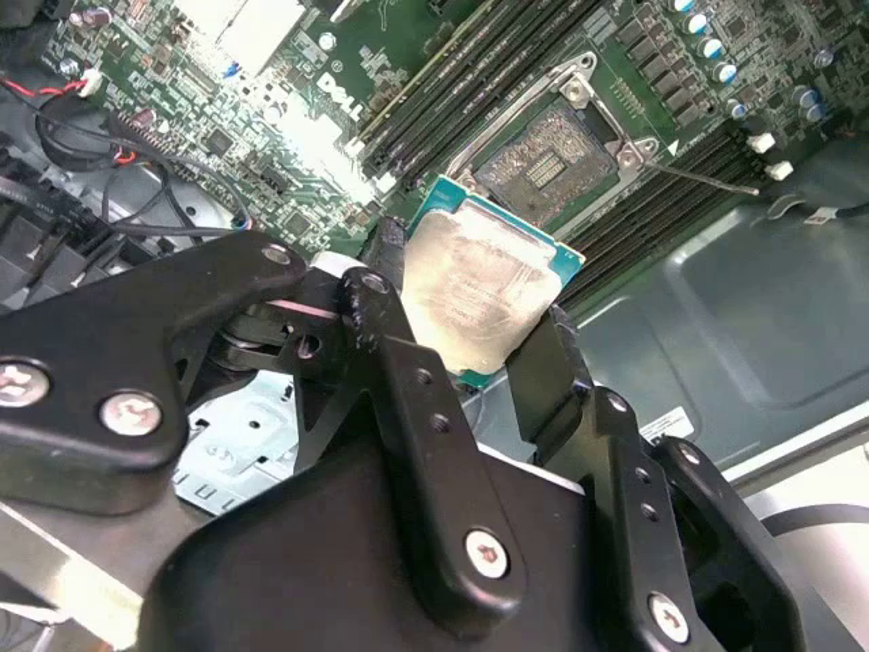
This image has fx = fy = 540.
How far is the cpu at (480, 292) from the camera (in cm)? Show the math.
Actual size ≈ 4.2 cm
Endpoints: (404, 247), (534, 325)
Size in pixels = sqrt((534 - 404)^2 + (325 - 247)^2) = 152 px
Distance from the camera = focal length * actual size / size in pixels = 540 * 4.2 / 152 = 14.9 cm
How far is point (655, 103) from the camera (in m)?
0.266
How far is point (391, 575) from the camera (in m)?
0.062
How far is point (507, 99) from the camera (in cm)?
26.6
